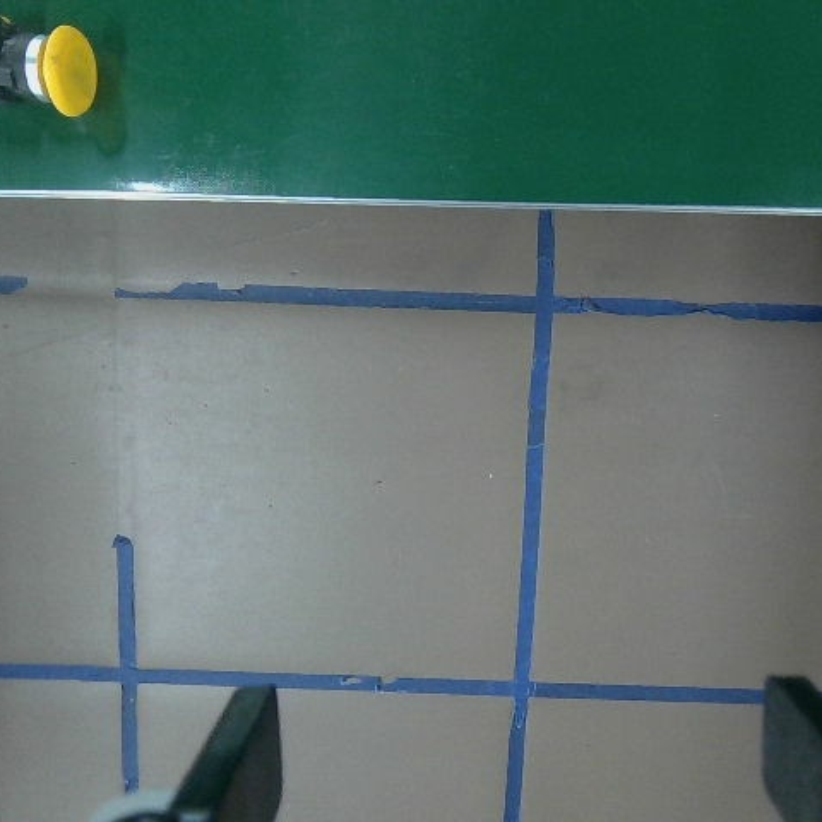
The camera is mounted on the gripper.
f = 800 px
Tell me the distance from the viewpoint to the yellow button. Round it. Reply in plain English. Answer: The yellow button is at a depth of 14 inches.
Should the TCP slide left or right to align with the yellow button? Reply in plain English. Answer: Relative to the gripper, the yellow button is on the left.
